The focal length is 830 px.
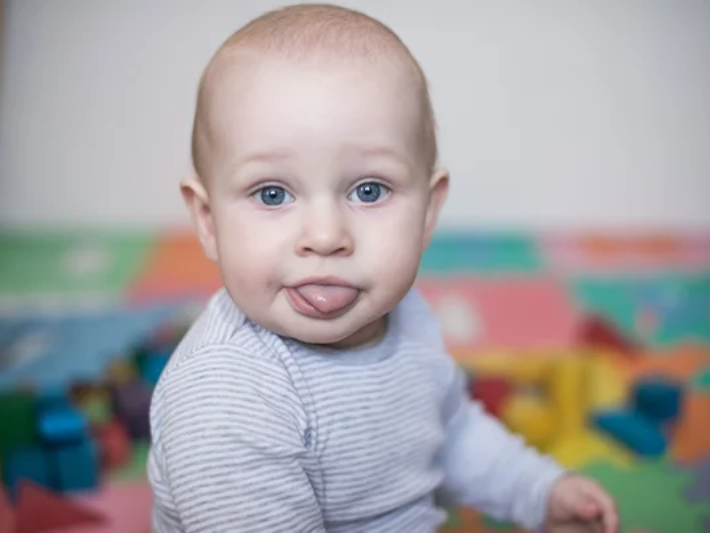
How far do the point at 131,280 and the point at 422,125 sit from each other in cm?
118

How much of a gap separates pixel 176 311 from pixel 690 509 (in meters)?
0.86

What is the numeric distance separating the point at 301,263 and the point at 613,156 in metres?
1.46

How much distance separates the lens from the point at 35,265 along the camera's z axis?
1.71 meters

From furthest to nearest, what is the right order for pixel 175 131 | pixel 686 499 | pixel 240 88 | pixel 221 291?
1. pixel 175 131
2. pixel 686 499
3. pixel 221 291
4. pixel 240 88

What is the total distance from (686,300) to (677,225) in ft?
1.34

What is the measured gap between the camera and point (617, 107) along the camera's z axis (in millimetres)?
1792

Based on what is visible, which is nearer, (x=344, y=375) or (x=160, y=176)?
(x=344, y=375)

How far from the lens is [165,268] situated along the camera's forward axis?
5.60 ft

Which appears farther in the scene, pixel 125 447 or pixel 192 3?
pixel 192 3

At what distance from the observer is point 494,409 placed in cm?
104

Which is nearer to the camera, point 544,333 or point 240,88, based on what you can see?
point 240,88

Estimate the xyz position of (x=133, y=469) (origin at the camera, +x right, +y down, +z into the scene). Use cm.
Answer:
(-27, 25, 103)

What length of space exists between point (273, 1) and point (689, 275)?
3.38ft

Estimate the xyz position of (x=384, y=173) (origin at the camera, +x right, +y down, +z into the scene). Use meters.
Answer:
(0.02, -0.06, 0.55)

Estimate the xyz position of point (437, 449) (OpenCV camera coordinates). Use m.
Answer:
(0.07, 0.16, 0.72)

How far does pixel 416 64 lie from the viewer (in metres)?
0.59

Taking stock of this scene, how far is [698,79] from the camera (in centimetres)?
178

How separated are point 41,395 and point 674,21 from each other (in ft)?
4.58

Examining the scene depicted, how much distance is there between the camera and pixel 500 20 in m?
1.67

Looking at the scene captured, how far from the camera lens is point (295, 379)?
581 millimetres

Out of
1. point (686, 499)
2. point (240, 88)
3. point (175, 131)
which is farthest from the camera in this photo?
point (175, 131)

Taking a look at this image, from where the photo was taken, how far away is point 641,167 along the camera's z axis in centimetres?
186
